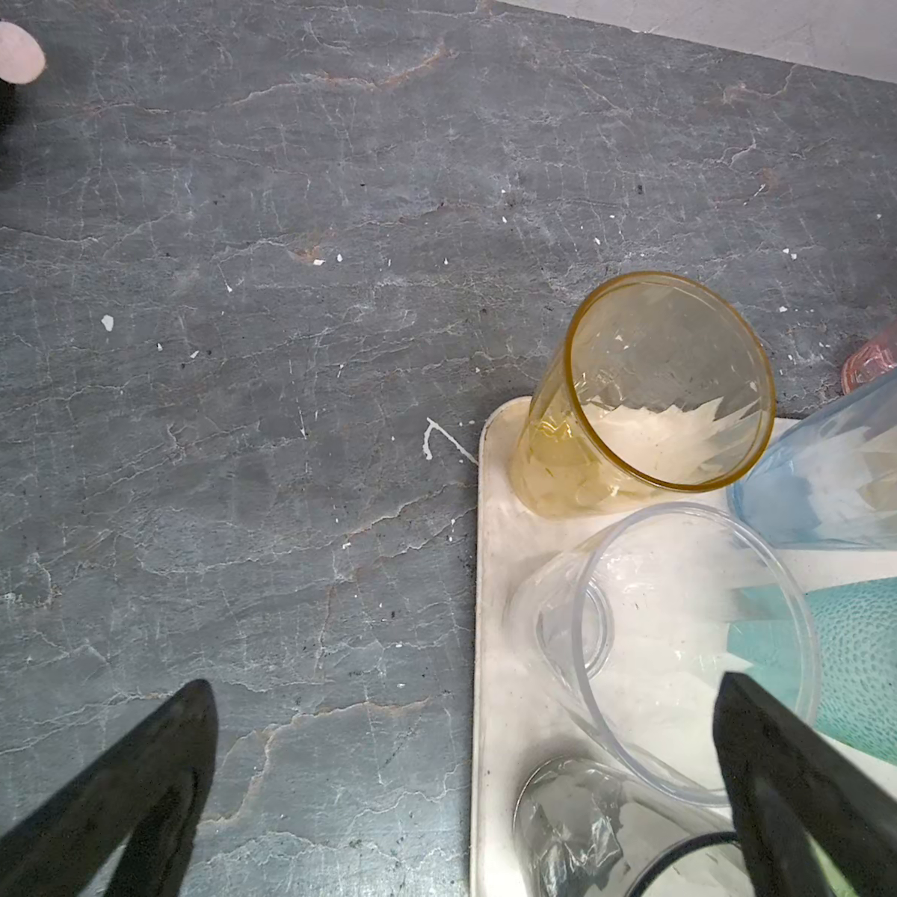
Say whether the tray near <525, 730> is left of the gripper.
=> nope
What depth would a depth sensor at the camera report for the tray near <525, 730> in millimeters?
=> 269 millimetres
vertical distance from gripper axis to the tray near <525, 730> (end-effector frame) in millimeters?
=> down 169 millimetres
